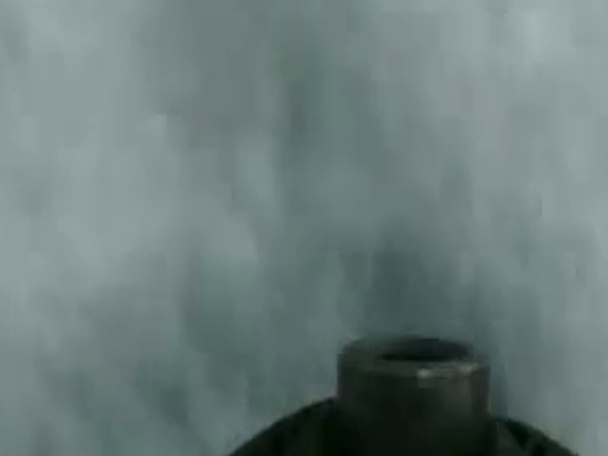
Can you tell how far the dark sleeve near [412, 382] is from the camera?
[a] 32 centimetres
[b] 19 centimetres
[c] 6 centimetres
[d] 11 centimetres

[d]

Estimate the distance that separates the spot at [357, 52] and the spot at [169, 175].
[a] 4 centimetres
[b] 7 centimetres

[a]

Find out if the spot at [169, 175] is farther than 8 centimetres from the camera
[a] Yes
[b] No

[a]

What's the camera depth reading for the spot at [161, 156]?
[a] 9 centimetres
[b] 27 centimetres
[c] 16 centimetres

[c]

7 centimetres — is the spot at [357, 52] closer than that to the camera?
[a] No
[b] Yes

[a]

